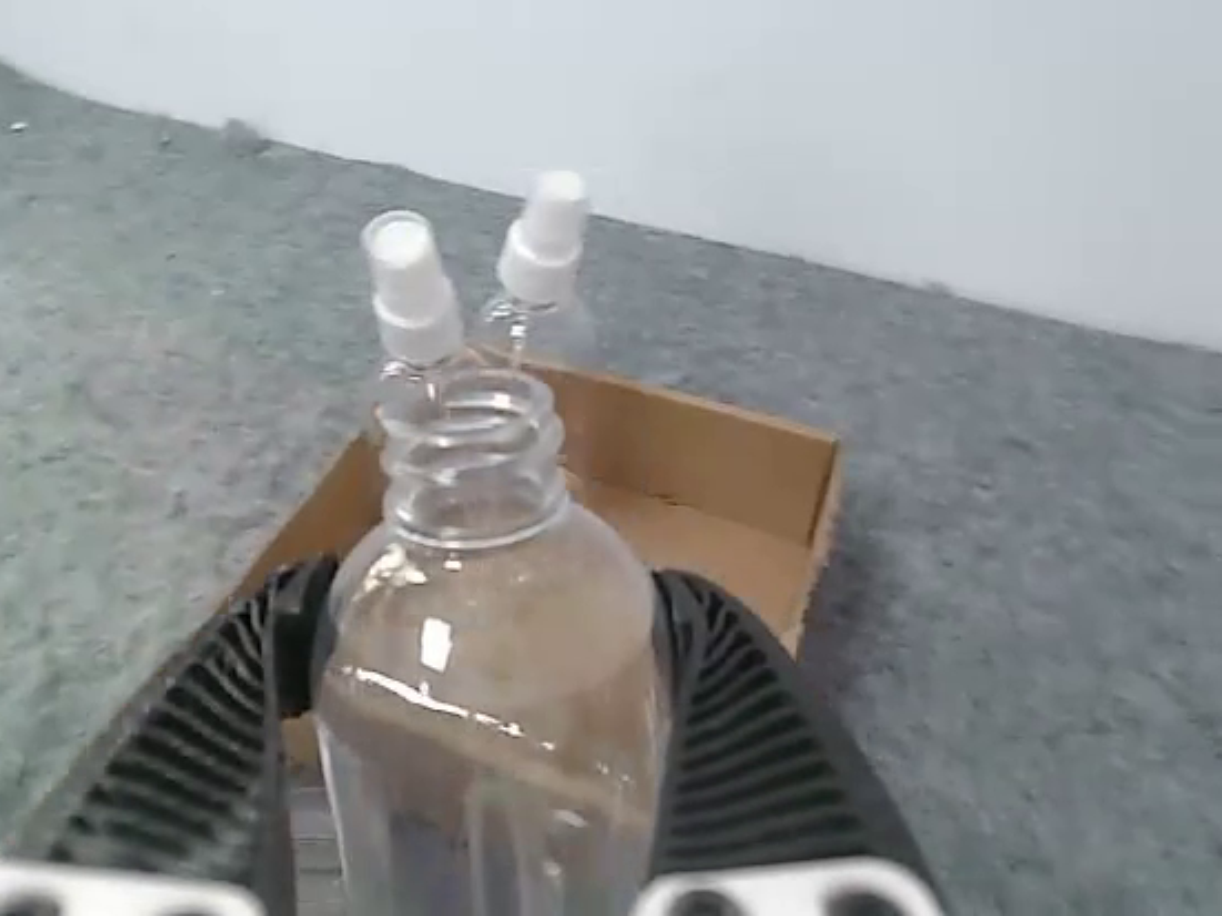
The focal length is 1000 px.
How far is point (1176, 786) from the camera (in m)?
0.291
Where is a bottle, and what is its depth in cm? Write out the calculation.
Position in the image: (495, 704)
Opposite edges: (320, 642), (659, 642)
Span in pixels = 659 - 320 = 339 px
Real span ≈ 4.0 cm
Distance from the camera = focal length × real span / span in pixels = 1000 × 4.0 / 339 = 11.8 cm
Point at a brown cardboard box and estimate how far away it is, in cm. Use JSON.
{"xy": [721, 493], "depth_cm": 36.0}
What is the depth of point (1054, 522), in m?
0.361
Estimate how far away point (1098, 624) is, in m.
0.331
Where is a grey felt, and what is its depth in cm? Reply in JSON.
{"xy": [92, 338], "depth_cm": 47.7}
